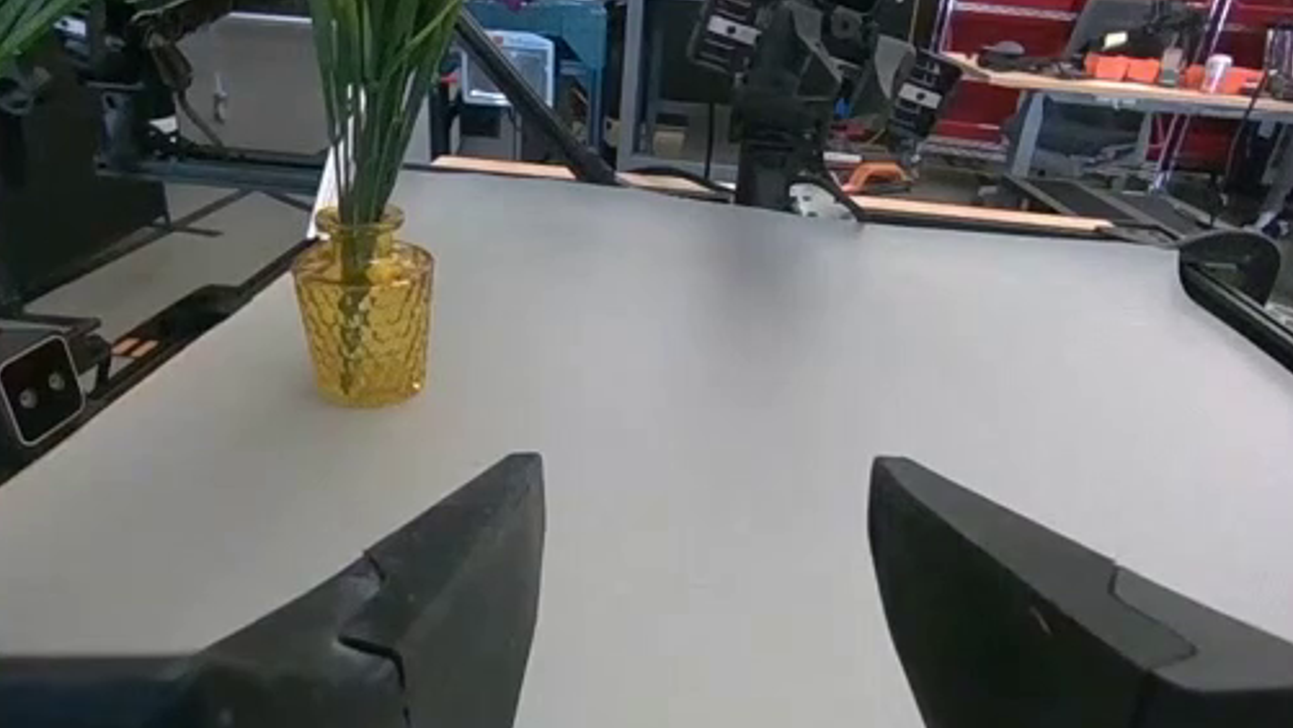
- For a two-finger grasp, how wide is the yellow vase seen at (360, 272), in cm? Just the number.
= 6.6
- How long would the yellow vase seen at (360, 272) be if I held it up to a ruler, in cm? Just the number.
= 9.8
